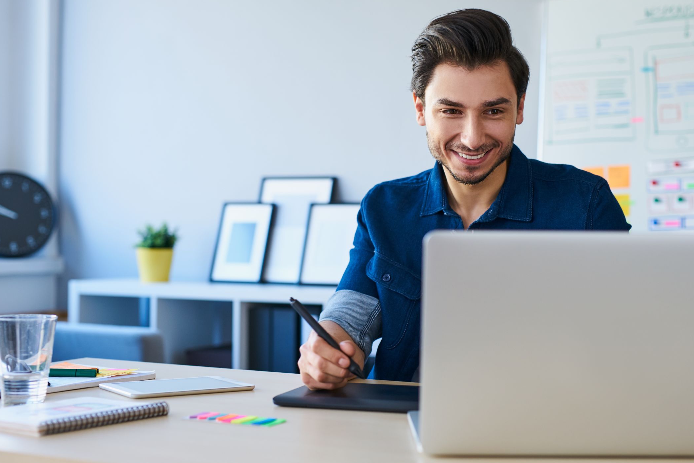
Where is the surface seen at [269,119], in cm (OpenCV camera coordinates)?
(-32, -46, 302)

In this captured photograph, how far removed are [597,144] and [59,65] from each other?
8.03 feet

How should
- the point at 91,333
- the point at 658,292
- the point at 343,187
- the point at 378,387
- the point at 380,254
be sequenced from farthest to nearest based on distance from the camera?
the point at 343,187 > the point at 91,333 > the point at 380,254 > the point at 378,387 > the point at 658,292

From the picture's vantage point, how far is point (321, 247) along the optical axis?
9.17 feet

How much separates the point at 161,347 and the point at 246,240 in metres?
0.77

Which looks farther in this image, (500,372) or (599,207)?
(599,207)

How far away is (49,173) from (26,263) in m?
0.44

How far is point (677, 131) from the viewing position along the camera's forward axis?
2422 mm

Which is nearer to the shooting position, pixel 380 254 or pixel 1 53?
pixel 380 254

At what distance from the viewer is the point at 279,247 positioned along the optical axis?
2.92 metres

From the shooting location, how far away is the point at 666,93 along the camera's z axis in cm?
244

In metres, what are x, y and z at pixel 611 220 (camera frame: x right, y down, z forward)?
(0.51, -0.02, 1.41)

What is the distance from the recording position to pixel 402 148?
280cm

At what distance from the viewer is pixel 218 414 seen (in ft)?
3.06

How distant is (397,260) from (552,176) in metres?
0.36

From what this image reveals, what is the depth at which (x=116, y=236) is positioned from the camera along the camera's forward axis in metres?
3.30

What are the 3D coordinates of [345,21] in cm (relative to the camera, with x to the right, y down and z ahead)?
(-1, -84, 290)

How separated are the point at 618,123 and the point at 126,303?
6.84 feet

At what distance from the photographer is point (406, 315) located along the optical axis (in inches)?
54.5

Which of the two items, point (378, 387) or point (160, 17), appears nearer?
point (378, 387)

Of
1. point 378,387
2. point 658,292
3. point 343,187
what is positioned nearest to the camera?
point 658,292

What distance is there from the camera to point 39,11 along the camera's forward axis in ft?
11.0

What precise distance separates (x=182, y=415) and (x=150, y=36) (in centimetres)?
264
